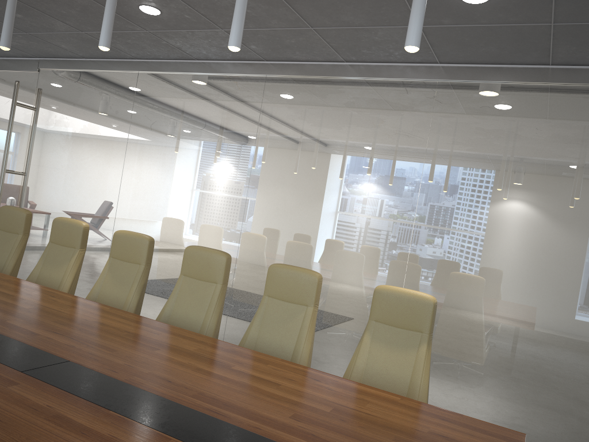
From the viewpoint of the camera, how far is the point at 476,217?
4.89 m

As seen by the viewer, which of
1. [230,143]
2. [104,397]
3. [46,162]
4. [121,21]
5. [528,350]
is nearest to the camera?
[104,397]

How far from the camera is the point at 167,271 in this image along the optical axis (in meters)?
6.46

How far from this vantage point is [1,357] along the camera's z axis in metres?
2.39

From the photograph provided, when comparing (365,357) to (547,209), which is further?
(547,209)

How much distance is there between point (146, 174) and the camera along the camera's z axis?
671 centimetres

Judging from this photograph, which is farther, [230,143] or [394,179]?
[230,143]

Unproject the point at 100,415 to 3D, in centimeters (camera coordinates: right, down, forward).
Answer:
(-75, 75, 196)

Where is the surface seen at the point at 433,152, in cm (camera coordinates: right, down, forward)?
(139, -69, 510)

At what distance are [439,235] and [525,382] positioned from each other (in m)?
1.53

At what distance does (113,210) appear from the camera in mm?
6920

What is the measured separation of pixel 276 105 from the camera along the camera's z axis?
5.92 metres

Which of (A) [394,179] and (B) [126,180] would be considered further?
(B) [126,180]

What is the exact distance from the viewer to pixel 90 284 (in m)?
7.03

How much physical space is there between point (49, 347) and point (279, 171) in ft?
11.8

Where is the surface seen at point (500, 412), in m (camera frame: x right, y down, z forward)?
(1.89, 1.76, 4.69)

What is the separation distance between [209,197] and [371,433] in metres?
4.43

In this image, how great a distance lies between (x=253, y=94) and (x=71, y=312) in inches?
139

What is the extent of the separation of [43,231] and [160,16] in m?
4.04

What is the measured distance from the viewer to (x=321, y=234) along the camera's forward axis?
18.3ft

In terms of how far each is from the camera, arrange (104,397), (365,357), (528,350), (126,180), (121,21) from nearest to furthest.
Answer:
(104,397) → (365,357) → (528,350) → (121,21) → (126,180)

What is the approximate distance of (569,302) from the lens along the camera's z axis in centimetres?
450

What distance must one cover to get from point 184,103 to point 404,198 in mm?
3109
